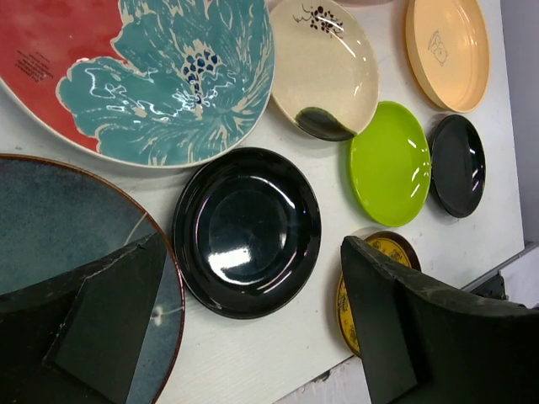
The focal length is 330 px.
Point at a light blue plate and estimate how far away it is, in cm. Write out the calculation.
Location: (188, 96)
Edges: (58, 83), (271, 83)
Apparent size = 271 − 58 = 213 px
Physical size ≈ 16.5 cm
Depth = focal length × physical size / apparent size = 330 × 16.5 / 213 = 25.6 cm
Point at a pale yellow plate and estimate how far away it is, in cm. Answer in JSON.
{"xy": [446, 29], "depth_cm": 49.4}
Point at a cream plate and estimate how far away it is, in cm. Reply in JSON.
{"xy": [326, 83], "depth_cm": 35.6}
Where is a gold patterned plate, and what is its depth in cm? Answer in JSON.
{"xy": [390, 243], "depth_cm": 40.4}
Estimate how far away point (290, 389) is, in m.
0.333
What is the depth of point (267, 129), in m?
0.322
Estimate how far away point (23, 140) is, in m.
0.217
